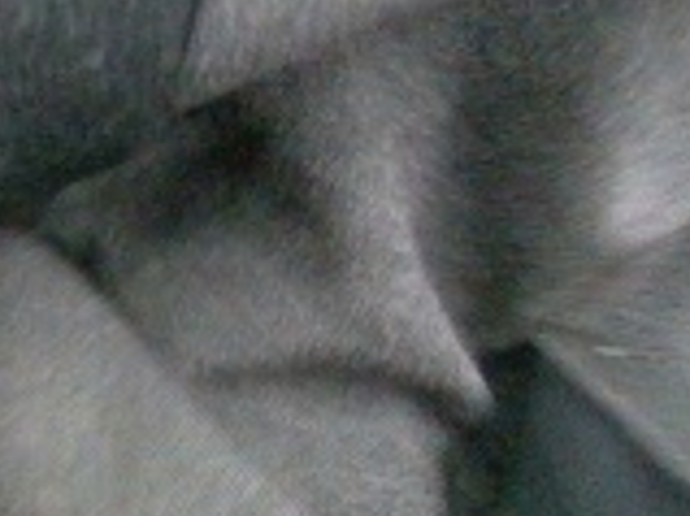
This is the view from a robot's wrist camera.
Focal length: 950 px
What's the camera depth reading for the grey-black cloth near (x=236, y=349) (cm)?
around 9.5 centimeters

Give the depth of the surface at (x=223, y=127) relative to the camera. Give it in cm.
around 9.5 centimeters

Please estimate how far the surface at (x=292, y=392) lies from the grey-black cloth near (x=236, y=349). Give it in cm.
around 0.7 centimeters

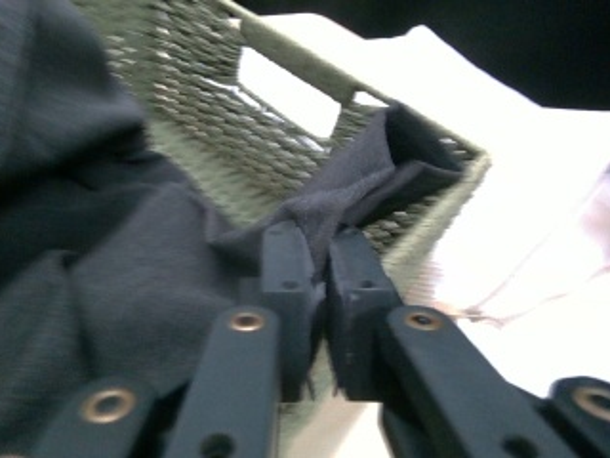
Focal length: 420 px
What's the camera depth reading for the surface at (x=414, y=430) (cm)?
around 6.5 centimeters

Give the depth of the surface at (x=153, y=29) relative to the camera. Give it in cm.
around 31.2 centimeters

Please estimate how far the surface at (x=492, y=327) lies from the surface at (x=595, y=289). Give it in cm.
around 14.3 centimeters

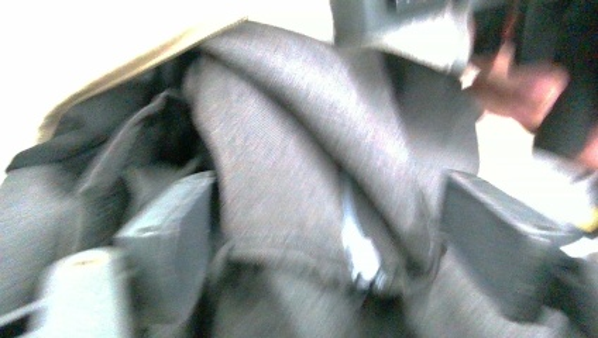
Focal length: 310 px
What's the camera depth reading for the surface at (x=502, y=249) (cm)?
around 7.4 centimeters

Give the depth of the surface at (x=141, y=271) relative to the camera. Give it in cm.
around 6.5 centimeters

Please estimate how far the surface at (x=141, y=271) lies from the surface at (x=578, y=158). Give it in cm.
around 19.8 centimeters

